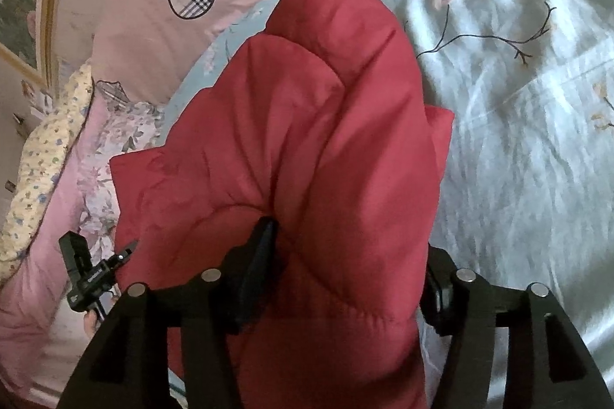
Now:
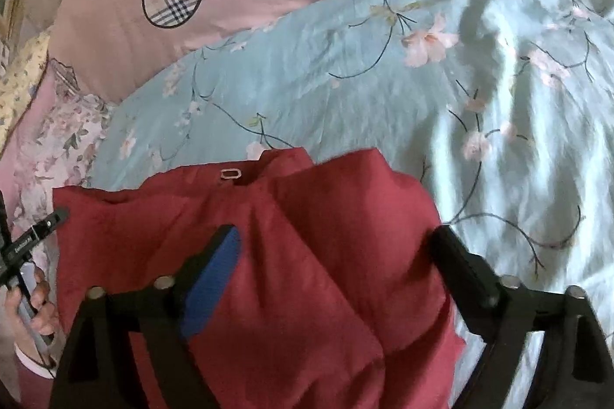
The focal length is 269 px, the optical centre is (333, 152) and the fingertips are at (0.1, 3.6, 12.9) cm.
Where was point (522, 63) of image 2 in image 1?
out of view
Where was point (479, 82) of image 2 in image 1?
out of view
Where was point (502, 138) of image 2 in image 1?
out of view
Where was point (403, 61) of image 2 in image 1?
out of view
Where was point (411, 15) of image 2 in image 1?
out of view
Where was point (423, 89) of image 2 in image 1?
out of view
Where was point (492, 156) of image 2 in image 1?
out of view
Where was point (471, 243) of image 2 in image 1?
[455, 60]
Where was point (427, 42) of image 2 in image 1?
out of view
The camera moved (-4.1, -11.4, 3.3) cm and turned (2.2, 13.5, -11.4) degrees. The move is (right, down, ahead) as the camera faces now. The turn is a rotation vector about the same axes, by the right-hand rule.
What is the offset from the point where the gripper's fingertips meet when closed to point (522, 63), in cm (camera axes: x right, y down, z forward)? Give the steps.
Match in image 1: out of view, so can't triangulate
Depth ≈ 21.5 cm
Right of the camera ≈ 19.4 cm
Down from the camera ≈ -9.2 cm
From the fingertips = (right, down, depth) − fingertips = (19.4, -9.2, 21.5) − (0.1, 3.6, 12.9) = (19.3, -12.8, 8.6) cm
Is that point where the fingertips would close? no
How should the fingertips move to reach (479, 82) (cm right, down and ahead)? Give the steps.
Match in image 1: out of view, so can't triangulate
Depth ≈ 22.5 cm
Right of the camera ≈ 14.0 cm
Down from the camera ≈ -6.7 cm
From the fingertips = (right, down, depth) − fingertips = (14.0, -6.7, 22.5) − (0.1, 3.6, 12.9) = (13.9, -10.3, 9.6) cm
Is that point where the fingertips would close? no
